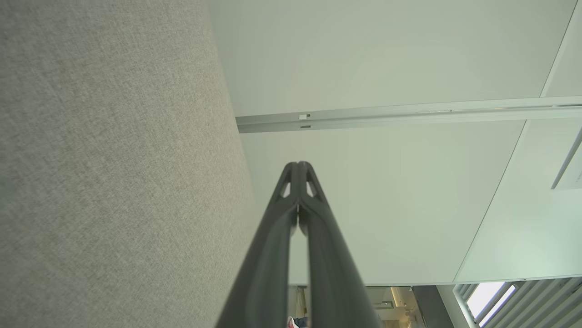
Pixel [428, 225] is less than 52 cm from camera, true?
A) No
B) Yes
A) No
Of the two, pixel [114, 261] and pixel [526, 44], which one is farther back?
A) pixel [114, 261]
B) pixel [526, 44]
B) pixel [526, 44]
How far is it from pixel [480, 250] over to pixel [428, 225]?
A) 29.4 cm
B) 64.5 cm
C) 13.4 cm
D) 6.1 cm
A) 29.4 cm
